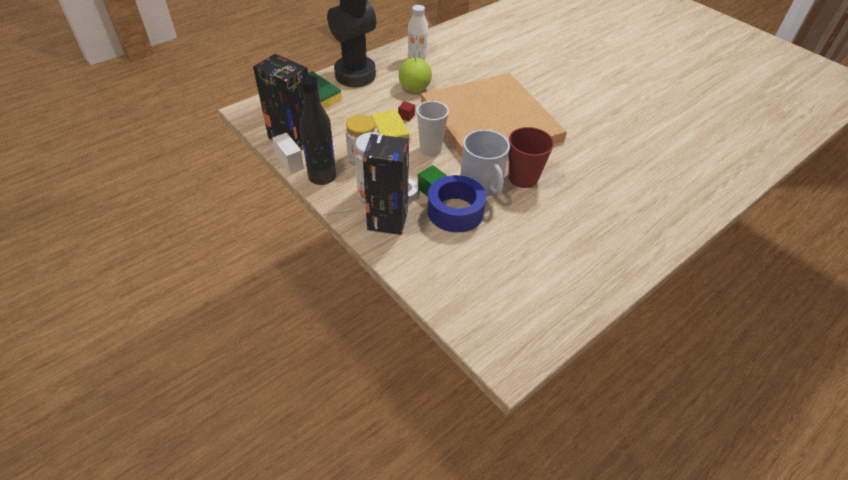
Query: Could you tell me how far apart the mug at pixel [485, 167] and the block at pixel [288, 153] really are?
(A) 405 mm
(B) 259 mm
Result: (A)
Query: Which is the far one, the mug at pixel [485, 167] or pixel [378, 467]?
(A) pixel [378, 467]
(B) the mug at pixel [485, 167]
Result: (A)
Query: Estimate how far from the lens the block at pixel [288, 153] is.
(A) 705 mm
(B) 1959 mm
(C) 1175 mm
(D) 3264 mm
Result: (C)
